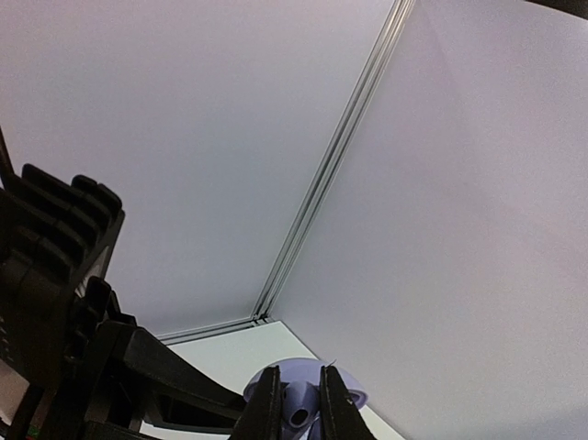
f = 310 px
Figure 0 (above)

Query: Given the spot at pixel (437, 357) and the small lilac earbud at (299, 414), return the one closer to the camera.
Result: small lilac earbud at (299, 414)
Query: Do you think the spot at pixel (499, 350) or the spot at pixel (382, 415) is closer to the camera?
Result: spot at pixel (499, 350)
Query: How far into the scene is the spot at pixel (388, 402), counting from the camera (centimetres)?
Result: 58.4
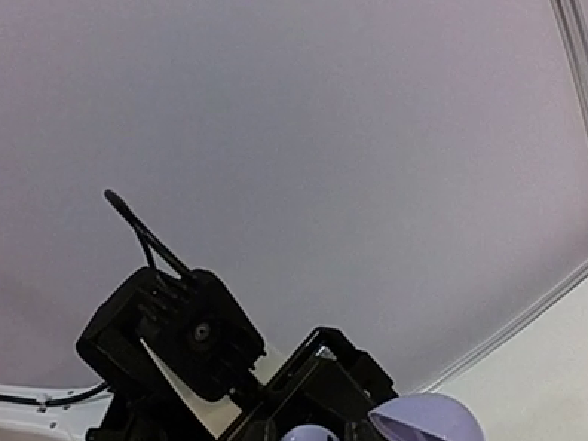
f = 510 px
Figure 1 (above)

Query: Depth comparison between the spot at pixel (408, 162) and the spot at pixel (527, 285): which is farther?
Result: spot at pixel (527, 285)
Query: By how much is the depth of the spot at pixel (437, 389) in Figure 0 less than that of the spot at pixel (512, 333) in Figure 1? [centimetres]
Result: 19.7
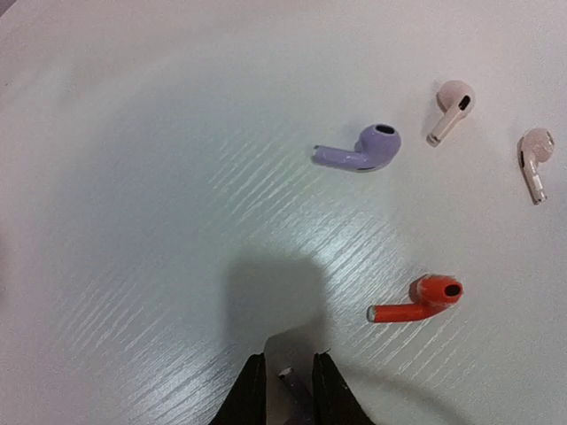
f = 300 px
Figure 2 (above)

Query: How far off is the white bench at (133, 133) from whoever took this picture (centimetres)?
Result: 12.4
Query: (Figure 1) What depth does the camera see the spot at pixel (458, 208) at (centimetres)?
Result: 66.5
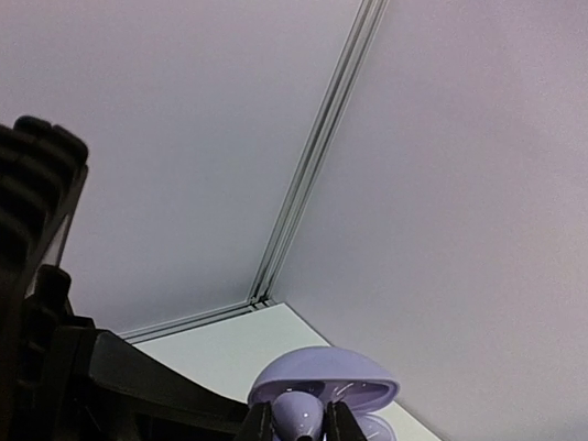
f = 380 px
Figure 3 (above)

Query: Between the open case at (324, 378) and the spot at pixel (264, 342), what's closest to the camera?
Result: open case at (324, 378)
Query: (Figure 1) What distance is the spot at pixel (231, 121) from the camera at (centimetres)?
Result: 54.8
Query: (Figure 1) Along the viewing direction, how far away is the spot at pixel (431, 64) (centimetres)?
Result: 59.4
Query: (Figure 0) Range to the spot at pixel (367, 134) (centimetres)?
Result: 66.0
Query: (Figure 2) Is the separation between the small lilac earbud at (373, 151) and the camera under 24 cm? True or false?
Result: true
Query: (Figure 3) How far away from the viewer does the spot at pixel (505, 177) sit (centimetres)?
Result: 48.4
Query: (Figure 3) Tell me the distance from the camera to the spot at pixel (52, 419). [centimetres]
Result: 7.5
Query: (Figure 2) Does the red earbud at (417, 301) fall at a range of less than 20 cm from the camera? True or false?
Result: true
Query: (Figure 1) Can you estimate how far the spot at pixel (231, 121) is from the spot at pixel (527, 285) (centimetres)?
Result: 53.2
